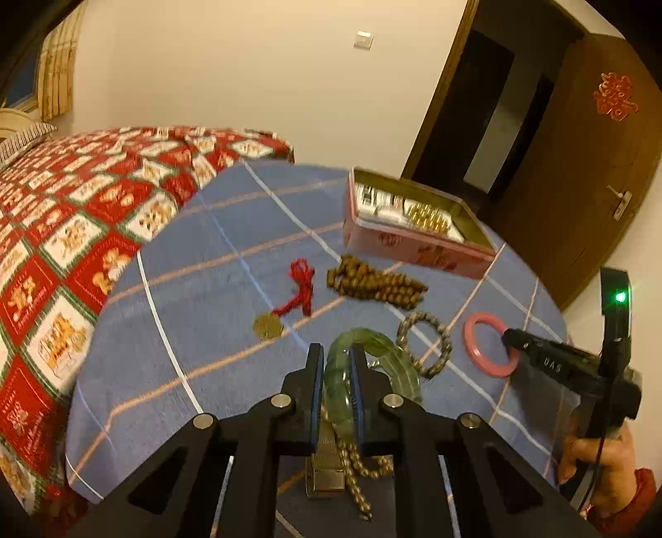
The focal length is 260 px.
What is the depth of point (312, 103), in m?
1.13
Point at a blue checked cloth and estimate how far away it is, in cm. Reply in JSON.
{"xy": [176, 350], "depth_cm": 14.5}
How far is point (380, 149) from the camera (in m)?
1.28
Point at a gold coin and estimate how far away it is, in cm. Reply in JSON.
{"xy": [267, 325], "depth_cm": 18.9}
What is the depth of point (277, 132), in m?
1.27
